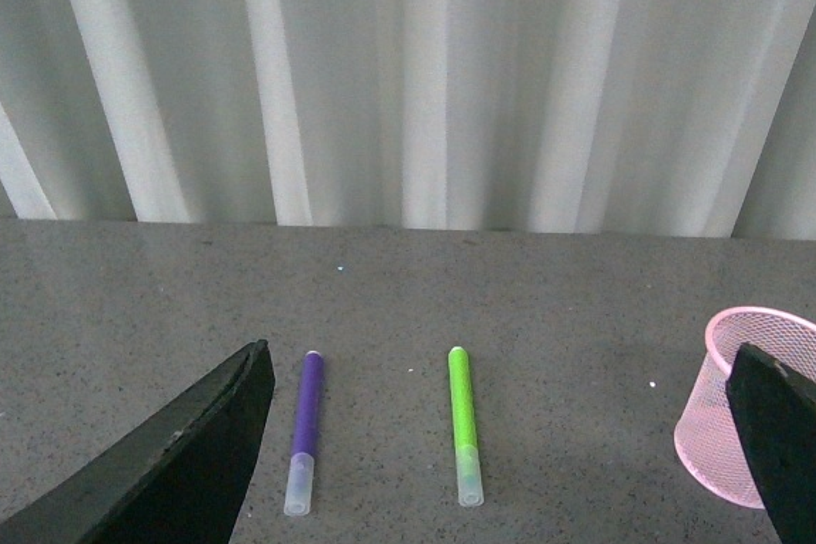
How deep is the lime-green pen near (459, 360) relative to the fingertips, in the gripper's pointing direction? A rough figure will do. Around 27 centimeters forward.
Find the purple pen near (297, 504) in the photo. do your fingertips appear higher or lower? The fingertips are higher in the photo.
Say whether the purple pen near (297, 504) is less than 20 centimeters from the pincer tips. no
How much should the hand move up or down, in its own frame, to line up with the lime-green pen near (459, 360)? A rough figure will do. You'd move 24 centimeters down.
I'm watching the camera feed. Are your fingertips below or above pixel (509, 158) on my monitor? In the shot, the fingertips are below pixel (509, 158).
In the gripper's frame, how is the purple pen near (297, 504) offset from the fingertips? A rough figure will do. You'd move 10 centimeters left, 25 centimeters down and 15 centimeters forward.
